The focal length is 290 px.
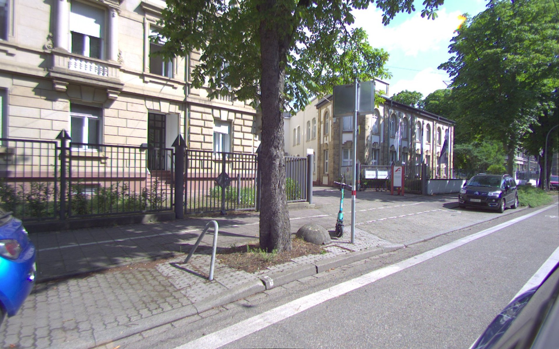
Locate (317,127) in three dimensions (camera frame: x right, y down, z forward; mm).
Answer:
(4339, -4360, 29756)

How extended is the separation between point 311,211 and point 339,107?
14.7 ft

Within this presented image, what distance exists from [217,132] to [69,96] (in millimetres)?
6866

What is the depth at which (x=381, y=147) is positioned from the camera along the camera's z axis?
26279mm

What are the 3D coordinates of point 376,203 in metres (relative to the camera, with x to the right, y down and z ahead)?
(4.71, 1.46, 13.57)

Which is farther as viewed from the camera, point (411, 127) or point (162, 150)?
point (411, 127)

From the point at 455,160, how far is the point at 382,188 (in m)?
27.5

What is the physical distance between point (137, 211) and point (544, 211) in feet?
54.6

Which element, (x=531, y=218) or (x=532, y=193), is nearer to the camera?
(x=531, y=218)

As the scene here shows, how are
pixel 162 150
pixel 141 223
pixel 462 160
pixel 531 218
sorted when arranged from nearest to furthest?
1. pixel 141 223
2. pixel 162 150
3. pixel 531 218
4. pixel 462 160

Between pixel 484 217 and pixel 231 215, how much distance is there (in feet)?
31.2

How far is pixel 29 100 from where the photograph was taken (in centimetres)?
1068

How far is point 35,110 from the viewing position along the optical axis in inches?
425

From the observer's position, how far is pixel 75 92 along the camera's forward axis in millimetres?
11557

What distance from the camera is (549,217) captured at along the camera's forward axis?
35.9 ft

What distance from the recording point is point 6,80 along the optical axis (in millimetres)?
10292

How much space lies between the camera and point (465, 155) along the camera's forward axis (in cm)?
4403

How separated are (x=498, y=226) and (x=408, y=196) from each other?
8221mm

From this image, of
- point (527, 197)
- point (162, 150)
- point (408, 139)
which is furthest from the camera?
point (408, 139)

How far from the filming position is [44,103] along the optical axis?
11.0 m

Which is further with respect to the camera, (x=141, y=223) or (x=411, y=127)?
(x=411, y=127)

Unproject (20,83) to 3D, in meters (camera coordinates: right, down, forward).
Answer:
(-9.29, -3.08, 10.51)

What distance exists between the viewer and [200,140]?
14.8 m
